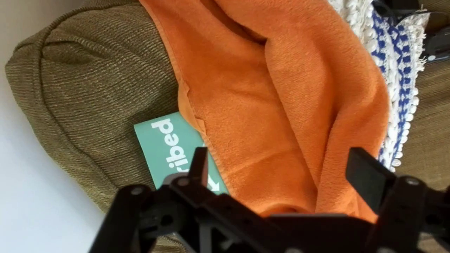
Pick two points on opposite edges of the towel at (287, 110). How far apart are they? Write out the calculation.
Real size ≈ 23.9 cm
Edges: (179, 110), (388, 110)
Size in pixels = 388 − 179 = 209 px
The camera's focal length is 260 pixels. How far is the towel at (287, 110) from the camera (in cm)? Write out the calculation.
Distance = focal length × real size ÷ size in pixels = 260 × 23.9 ÷ 209 = 29.7 cm
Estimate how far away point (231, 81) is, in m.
0.330
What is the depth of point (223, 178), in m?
0.342
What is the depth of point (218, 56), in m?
0.336
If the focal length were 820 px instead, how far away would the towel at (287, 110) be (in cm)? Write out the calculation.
Distance = focal length × real size ÷ size in pixels = 820 × 23.9 ÷ 209 = 93.8 cm
